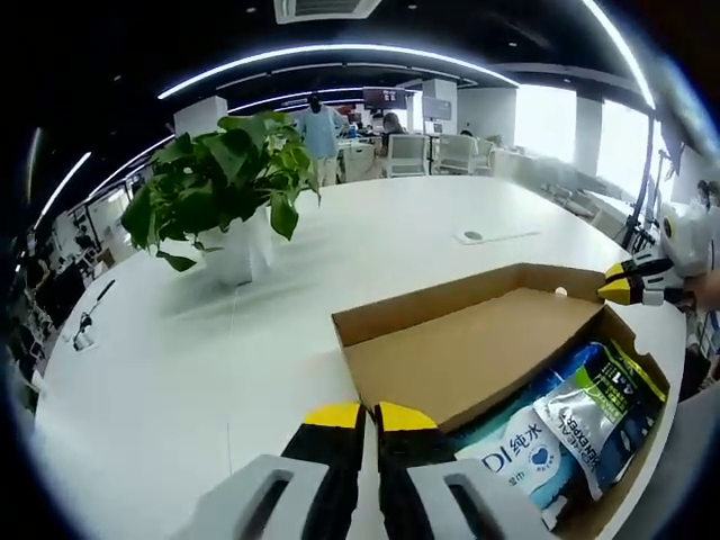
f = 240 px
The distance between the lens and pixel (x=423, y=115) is 105 inches.
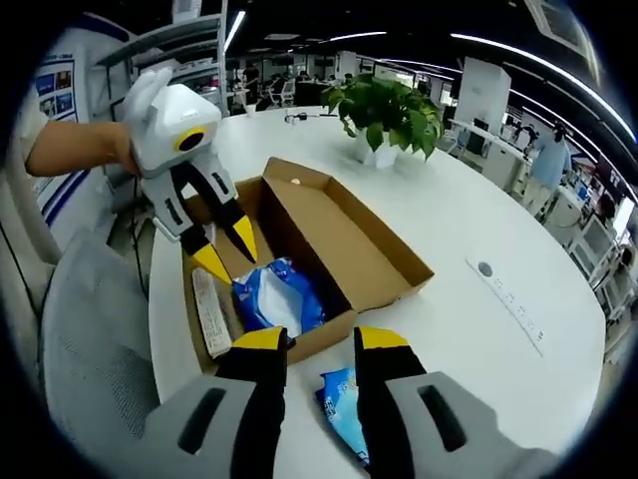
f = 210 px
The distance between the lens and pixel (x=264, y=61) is 171 inches.
